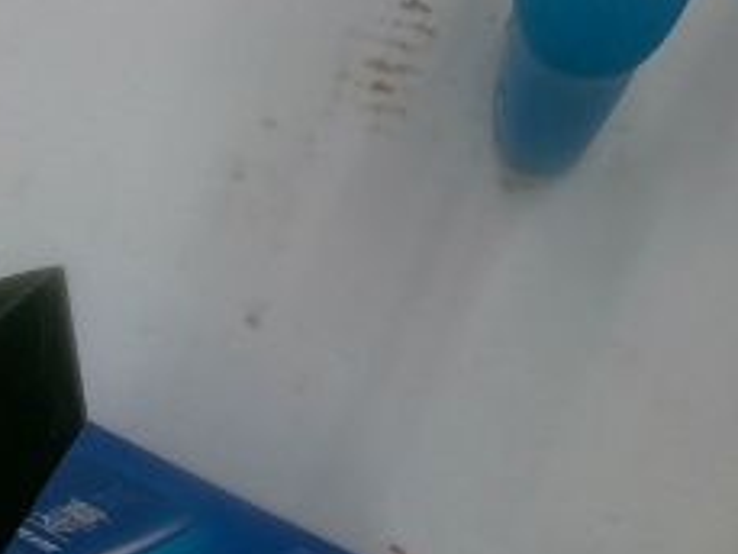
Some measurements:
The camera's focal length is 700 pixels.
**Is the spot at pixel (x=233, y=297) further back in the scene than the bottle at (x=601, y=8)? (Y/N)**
Y

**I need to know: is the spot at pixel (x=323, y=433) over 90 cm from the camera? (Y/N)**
N

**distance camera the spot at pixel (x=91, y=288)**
The camera is 37.4 cm from the spot at pixel (x=91, y=288).

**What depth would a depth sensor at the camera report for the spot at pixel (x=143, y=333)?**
The depth is 36.8 cm.

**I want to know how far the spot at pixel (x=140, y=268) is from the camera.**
Approximately 37.1 cm.

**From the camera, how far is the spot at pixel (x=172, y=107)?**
Roughly 37.4 cm.

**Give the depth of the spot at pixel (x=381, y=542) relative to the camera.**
About 34.4 cm.

